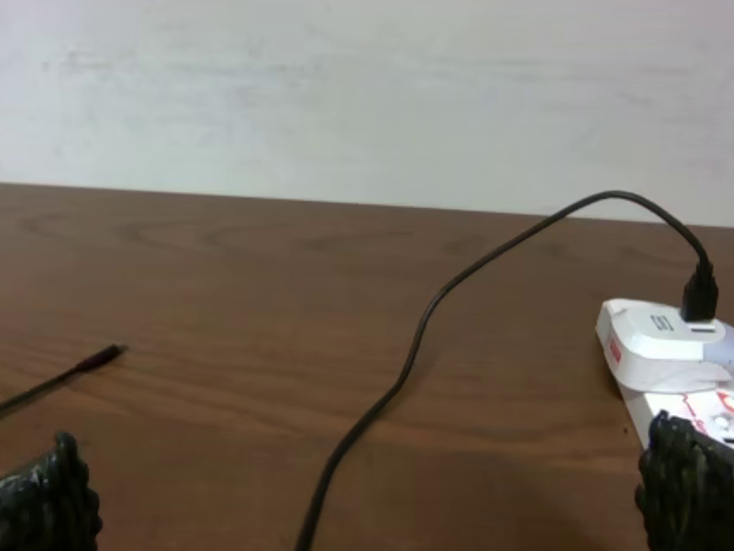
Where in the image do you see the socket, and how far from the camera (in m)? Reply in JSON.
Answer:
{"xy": [676, 347], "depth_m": 0.308}

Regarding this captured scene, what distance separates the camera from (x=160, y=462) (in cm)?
30.4

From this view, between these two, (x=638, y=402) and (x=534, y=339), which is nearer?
(x=638, y=402)

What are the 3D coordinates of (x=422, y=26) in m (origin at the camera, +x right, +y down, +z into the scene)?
(0.053, -0.235, 0.531)

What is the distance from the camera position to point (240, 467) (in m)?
0.302

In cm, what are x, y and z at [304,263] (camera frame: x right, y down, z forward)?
(-5.6, -1.1, 50.1)

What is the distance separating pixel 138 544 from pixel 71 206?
458 mm

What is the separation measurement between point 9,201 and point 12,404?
14.68 inches

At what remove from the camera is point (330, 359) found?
1.259 ft

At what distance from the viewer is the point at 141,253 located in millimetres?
517

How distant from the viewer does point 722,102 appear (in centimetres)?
53.2

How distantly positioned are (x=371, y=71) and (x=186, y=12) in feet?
0.625

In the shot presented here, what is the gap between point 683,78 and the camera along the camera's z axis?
20.72 inches

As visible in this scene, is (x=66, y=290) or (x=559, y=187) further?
(x=559, y=187)

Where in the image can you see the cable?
(409, 359)

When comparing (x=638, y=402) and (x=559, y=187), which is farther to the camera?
(x=559, y=187)

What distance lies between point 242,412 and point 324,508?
0.289ft

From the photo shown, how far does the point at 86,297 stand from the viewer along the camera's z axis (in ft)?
1.473

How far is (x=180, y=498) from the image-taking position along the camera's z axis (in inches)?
11.16
